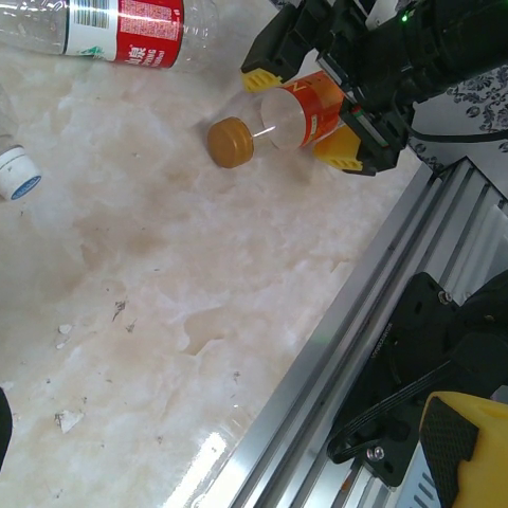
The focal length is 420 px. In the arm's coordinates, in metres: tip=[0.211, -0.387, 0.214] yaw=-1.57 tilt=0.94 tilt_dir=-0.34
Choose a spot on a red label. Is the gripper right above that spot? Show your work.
Red label: pixel (149, 23)
Going straight down, the gripper lands at: (81, 427)
Error right in the picture ≈ 0.004 m
Error up in the picture ≈ 0.290 m
Picture right, in the arm's axes = (cos(yaw), sin(yaw)) = (cos(-1.57), sin(-1.57)) = (0.001, -1.000)
Picture up, in the arm's axes = (-sin(yaw), cos(yaw)) = (1.000, 0.001)
Move = error right × picture right + error up × picture up = 0.004 × (0.001, -1.000) + 0.290 × (1.000, 0.001) = (0.290, -0.004) m
Goal = tip + move = (0.211, -0.387) + (0.290, -0.004) = (0.501, -0.391) m
Distance to move = √(0.290² + (-0.004)²) = 0.290 m
Lined up (within 0.02 m)? 0.290 ≥ 0.02, so no
